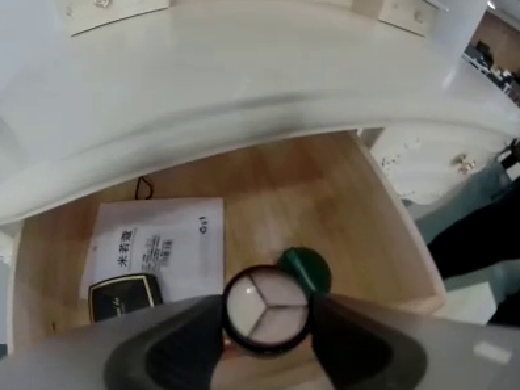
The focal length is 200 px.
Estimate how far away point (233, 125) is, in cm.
9.3
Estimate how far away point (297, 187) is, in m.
0.23
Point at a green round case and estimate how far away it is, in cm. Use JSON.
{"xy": [311, 267], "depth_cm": 17.7}
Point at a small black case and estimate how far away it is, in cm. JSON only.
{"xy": [122, 294], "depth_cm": 14.7}
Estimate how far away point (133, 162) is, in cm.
8.4
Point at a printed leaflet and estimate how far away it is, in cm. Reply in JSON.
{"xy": [164, 231], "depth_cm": 19.8}
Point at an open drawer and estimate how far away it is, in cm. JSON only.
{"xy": [292, 184], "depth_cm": 23.4}
